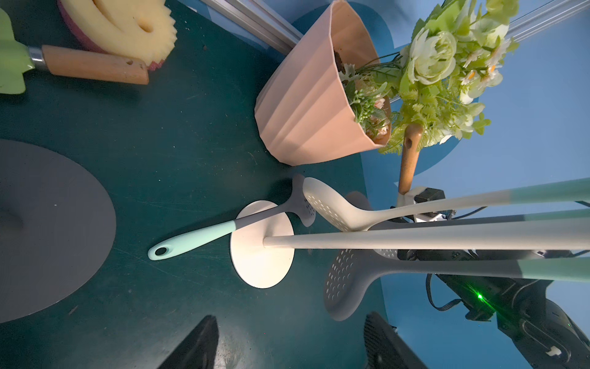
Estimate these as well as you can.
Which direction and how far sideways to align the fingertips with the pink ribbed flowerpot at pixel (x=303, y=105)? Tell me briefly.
1.7 centimeters to the right or so.
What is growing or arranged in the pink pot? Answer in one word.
Flowers
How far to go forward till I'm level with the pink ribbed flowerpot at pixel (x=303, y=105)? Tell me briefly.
24.2 centimeters ahead.
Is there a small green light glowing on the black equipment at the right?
Yes, a small green light is glowing there.
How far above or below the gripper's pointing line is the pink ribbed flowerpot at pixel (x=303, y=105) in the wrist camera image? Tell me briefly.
About 6.9 centimeters up.
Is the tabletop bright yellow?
No, it's dark green.
